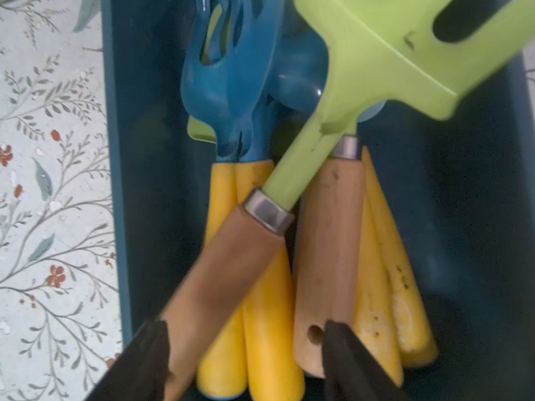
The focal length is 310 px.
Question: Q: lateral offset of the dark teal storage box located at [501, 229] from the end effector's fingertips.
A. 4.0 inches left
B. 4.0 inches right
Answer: B. 4.0 inches right

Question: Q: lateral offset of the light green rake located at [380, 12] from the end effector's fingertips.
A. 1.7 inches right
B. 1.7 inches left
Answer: A. 1.7 inches right

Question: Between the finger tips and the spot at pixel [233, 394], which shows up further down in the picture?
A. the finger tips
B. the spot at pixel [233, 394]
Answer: B. the spot at pixel [233, 394]

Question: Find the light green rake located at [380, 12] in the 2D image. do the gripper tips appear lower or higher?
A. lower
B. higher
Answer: A. lower

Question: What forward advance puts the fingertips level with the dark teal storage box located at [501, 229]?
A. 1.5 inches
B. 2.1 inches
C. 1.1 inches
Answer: A. 1.5 inches

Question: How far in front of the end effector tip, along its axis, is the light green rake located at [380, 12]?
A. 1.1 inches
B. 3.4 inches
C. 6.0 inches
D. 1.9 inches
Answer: D. 1.9 inches

